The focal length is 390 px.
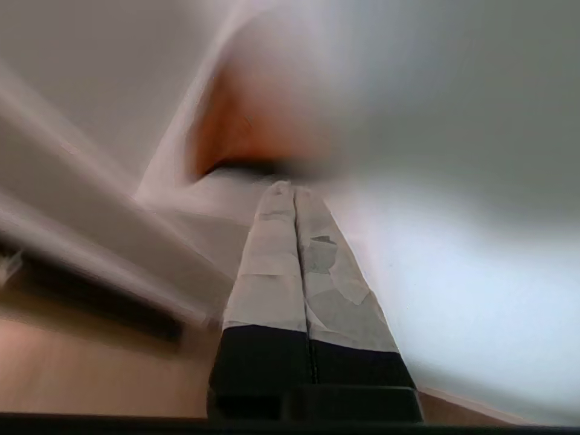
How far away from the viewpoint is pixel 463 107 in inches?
14.47

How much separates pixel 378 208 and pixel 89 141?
1.173 feet

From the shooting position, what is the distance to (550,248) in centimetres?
37.4

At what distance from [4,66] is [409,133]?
0.404 metres

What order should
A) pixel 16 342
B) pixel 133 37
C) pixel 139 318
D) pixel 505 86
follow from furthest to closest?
pixel 16 342
pixel 139 318
pixel 133 37
pixel 505 86

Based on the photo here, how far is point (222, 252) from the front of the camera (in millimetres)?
821

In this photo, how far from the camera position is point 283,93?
1.320 ft

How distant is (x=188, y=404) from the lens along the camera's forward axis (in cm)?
94.2

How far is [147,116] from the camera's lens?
1.790 feet

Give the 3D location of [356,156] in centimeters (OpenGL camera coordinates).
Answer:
(6.7, 6.3, -40.8)

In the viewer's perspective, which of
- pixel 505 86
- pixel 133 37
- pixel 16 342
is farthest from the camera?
pixel 16 342

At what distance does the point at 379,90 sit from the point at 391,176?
0.085 metres

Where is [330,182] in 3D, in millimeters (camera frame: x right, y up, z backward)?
(43, 38, -430)

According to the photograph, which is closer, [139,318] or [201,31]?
[201,31]

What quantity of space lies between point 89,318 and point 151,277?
16.8 centimetres

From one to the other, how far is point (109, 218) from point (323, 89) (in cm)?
35.6

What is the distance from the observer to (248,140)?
0.431m

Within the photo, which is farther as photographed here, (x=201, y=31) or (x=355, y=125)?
(x=201, y=31)

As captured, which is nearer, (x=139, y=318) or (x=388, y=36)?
(x=388, y=36)

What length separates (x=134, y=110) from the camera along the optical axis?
0.522 metres

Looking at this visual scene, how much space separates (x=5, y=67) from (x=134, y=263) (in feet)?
1.103

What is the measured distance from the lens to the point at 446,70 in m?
0.367

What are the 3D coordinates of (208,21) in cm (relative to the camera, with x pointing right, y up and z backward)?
(-13.2, 31.5, -61.6)
